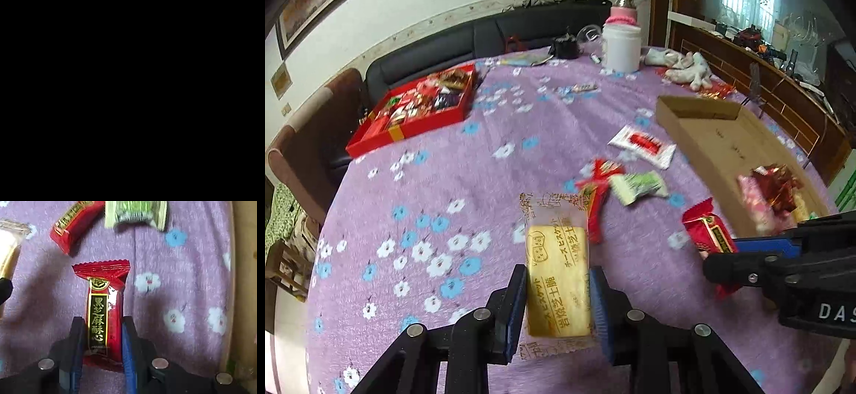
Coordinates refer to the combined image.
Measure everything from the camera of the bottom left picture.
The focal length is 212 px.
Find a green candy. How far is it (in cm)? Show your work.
Position in the image: (135, 211)
Opposite edges: (104, 211), (168, 214)
Apparent span = sqrt((168 - 104)^2 + (214 - 211)^2) = 64 px
Physical span ≈ 5.7 cm
Depth = focal length * physical span / apparent span = 212 * 5.7 / 64 = 18.9 cm
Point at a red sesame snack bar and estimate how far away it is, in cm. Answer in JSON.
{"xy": [104, 307], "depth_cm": 11.6}
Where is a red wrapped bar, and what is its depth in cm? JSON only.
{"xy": [76, 217], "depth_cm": 19.6}
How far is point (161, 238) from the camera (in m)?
0.182
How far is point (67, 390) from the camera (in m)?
0.069
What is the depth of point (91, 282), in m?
0.121
